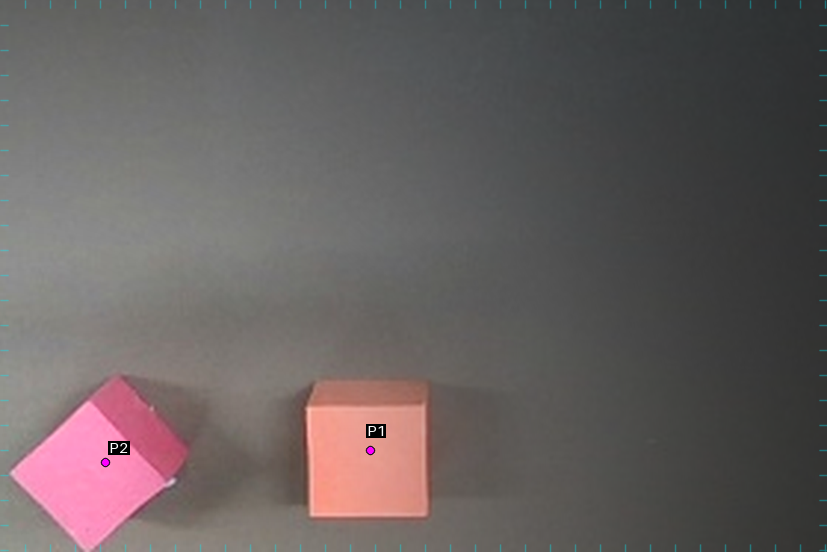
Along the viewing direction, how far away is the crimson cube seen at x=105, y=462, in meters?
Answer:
Approximately 0.586 m.
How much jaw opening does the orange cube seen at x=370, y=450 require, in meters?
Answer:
Roughly 0.064 m.
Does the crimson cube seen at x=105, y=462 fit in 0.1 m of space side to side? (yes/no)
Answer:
yes
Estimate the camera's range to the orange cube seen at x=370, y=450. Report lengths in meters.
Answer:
The camera is 0.587 m from the orange cube seen at x=370, y=450.
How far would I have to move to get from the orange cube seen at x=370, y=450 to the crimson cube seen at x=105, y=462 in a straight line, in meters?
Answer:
Roughly 0.136 m in a straight line.
